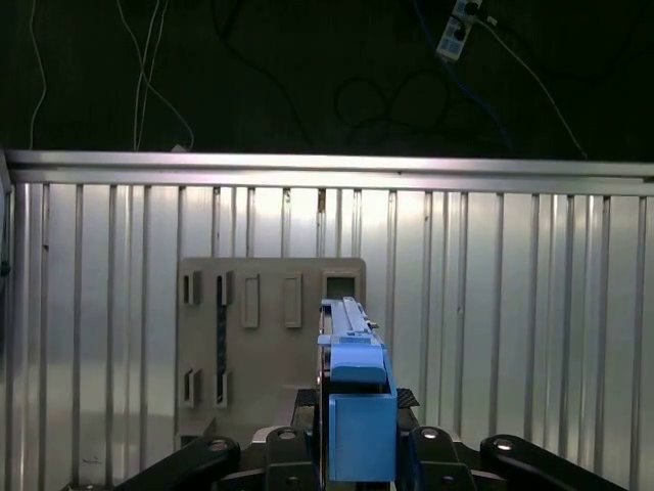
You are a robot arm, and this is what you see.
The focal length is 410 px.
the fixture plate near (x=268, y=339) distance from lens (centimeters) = 44.8
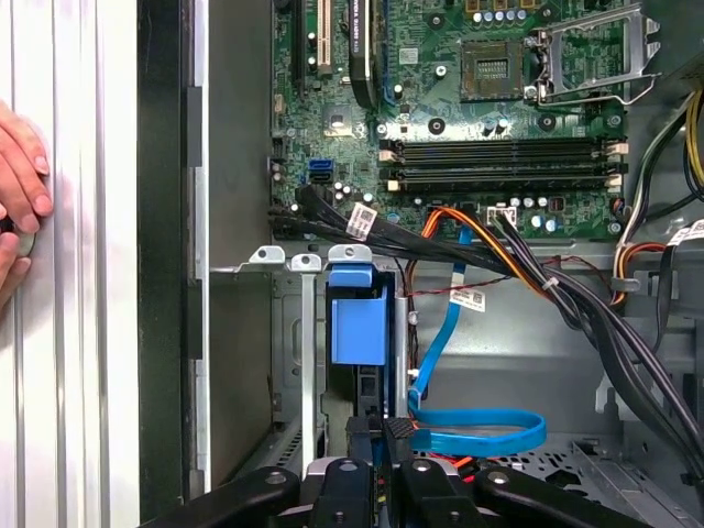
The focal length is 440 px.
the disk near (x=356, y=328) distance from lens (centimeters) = 17.5
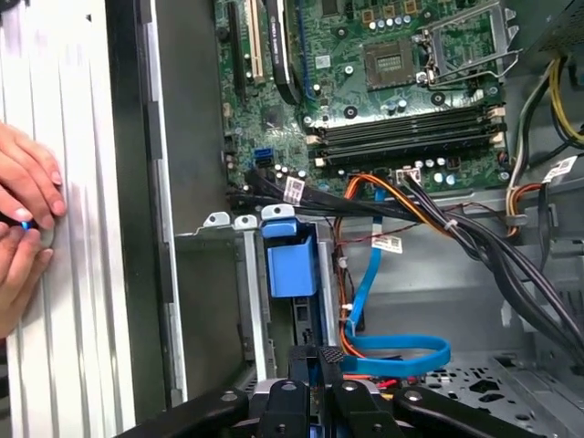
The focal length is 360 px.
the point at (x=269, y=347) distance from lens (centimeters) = 19.5
